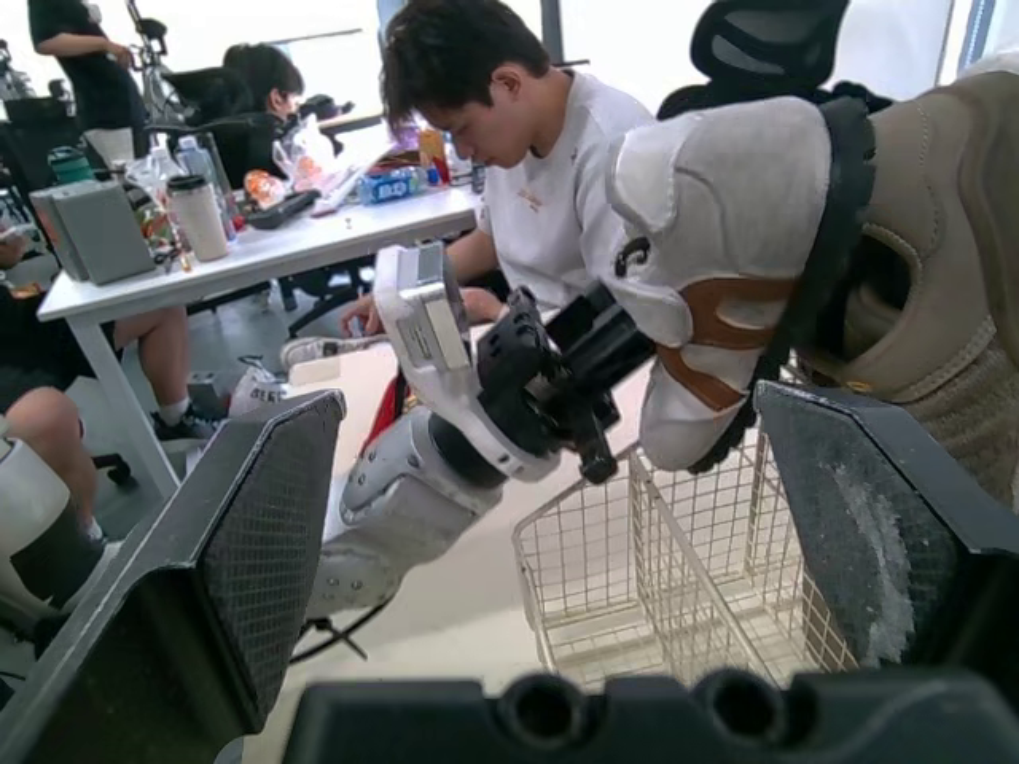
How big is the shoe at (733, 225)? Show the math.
Actual size: about 11.5 cm
Endpoints: (733, 105), (733, 446)
Apparent size = 446 - 105 = 341 px
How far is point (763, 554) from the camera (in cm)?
38.5
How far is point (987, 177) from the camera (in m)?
0.176
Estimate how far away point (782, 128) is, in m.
0.170
